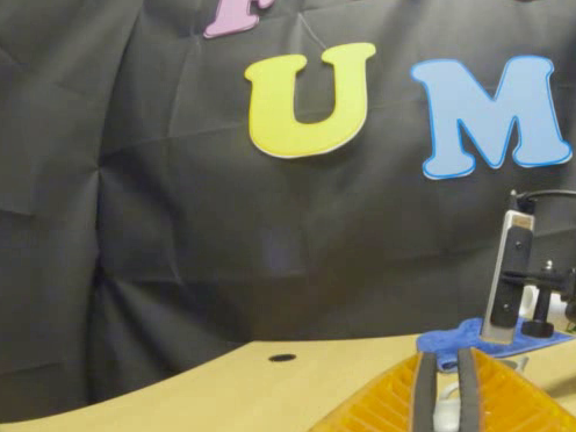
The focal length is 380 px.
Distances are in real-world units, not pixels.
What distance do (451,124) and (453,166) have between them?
4.55 inches

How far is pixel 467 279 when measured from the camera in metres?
0.756

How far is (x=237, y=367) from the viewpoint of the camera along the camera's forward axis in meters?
0.720

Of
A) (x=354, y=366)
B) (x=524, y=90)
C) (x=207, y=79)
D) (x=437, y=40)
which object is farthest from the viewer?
(x=207, y=79)

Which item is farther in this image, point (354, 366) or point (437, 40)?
point (437, 40)

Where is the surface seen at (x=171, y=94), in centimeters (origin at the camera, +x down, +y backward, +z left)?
(-36.6, -99.6, 36.9)

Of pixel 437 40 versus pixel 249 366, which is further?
pixel 437 40

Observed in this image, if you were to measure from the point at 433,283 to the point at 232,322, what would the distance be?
51.9cm

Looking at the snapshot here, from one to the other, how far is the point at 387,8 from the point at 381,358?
99.4 cm

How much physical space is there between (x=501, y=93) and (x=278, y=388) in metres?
0.868

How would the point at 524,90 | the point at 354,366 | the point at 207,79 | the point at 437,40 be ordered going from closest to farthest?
1. the point at 354,366
2. the point at 524,90
3. the point at 437,40
4. the point at 207,79

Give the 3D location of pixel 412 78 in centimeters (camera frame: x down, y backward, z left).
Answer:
(-38.4, -82.4, -28.4)

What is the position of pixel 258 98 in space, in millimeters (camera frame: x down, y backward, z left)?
(-331, -924, 95)

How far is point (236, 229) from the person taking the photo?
2.999ft

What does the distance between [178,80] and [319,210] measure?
605 mm

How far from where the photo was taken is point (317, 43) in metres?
0.915

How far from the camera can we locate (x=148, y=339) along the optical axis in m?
0.932

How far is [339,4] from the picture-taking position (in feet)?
3.030

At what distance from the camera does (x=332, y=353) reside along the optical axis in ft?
2.480

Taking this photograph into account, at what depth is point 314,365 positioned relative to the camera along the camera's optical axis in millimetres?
686

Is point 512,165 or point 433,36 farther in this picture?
point 433,36

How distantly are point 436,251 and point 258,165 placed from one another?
476 millimetres

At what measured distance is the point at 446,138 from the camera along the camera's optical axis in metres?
0.781
